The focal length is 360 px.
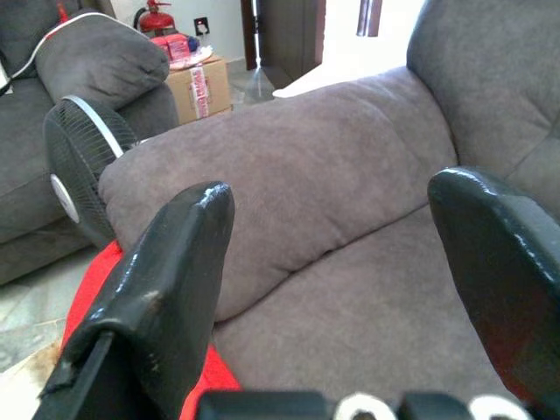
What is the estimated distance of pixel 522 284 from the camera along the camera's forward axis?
64 millimetres

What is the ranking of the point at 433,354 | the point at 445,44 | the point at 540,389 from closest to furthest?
the point at 540,389 → the point at 433,354 → the point at 445,44

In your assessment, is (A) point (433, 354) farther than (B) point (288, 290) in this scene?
No

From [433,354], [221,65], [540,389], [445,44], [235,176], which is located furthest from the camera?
[221,65]

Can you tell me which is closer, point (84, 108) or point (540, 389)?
point (540, 389)

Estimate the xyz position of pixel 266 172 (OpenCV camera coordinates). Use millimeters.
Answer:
(-16, -42, 470)

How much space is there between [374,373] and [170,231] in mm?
370

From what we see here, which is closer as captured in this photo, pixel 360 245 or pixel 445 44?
pixel 360 245

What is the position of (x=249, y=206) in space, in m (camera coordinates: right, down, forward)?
(-0.036, 0.003, 0.447)

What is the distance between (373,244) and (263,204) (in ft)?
0.584

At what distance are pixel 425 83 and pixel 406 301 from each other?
1.388 ft

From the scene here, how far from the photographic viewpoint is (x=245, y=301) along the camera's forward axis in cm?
44.3

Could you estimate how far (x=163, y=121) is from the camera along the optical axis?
0.939m

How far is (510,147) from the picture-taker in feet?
1.799

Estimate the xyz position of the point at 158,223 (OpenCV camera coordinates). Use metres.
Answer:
(-0.024, 0.004, 0.070)

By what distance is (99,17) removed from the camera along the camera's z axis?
3.505 ft

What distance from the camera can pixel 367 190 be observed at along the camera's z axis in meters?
0.525

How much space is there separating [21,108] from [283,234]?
32.78 inches

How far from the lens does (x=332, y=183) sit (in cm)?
50.0

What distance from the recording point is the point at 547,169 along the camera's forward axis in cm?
52.0

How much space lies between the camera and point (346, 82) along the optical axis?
66.5 cm

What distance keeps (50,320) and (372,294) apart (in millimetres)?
908
